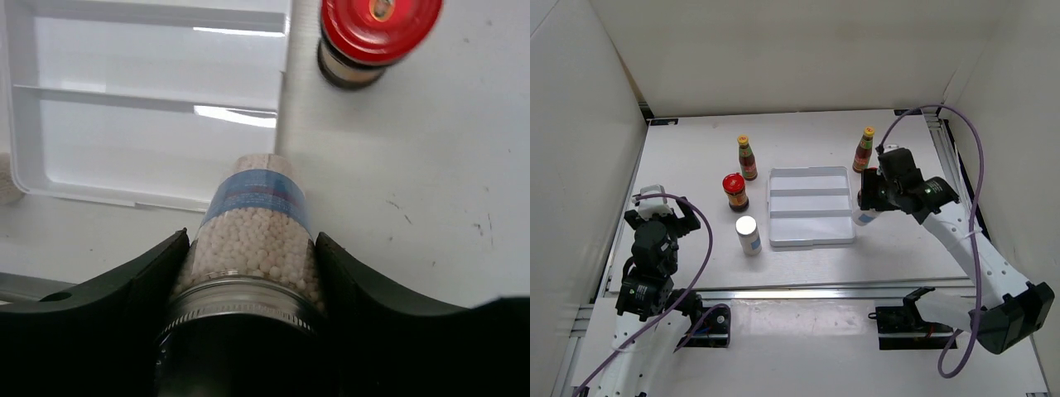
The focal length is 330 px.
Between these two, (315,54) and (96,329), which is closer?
(96,329)

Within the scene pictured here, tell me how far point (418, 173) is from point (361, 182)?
0.055 metres

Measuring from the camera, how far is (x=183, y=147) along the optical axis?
0.338 meters

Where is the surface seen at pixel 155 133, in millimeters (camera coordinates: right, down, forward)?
(-115, -73, 339)

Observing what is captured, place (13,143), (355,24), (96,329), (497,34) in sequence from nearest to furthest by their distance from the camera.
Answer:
1. (96,329)
2. (355,24)
3. (497,34)
4. (13,143)

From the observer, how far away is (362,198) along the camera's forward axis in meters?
0.328

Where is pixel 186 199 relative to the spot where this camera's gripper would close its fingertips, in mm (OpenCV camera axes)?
(-79, -21, 201)

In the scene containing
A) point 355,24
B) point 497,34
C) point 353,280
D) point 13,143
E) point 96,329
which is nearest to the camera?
point 96,329

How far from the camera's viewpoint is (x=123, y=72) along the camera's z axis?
12.96 inches

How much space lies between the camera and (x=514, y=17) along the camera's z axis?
28.0 centimetres

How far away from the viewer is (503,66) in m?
0.288

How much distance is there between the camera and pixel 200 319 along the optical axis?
0.085 metres

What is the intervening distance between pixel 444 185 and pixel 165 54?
0.304m

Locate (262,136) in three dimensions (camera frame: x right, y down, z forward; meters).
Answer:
(-0.003, -0.067, 0.327)

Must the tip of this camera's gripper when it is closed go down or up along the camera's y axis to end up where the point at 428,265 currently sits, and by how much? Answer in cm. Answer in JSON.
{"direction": "down", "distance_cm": 4.8}

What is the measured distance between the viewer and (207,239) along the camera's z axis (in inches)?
4.87

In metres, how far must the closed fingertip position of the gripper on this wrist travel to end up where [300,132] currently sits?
0.200

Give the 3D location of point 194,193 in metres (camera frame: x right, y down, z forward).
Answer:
(-0.075, -0.010, 0.348)

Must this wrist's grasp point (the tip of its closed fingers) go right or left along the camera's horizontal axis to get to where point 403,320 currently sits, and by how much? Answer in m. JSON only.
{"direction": "right", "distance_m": 0.030}

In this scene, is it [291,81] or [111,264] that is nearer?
[291,81]

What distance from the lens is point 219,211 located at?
140 mm

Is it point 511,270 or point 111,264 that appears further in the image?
point 111,264

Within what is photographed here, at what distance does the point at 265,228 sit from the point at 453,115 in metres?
0.267

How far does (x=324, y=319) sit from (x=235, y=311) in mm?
31

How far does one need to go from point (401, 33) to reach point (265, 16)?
6.60 inches

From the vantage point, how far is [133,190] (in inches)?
14.03

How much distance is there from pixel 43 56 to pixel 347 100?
31.8 centimetres
